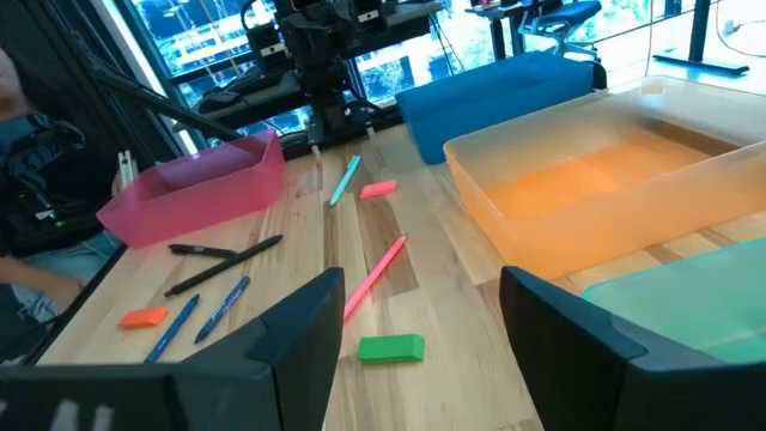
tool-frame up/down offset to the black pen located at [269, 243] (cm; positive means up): -14.3
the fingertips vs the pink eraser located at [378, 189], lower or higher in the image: lower
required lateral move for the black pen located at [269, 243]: left
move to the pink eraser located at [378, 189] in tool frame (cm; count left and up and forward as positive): [2.8, -9.4, 40.2]
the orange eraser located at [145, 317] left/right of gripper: left
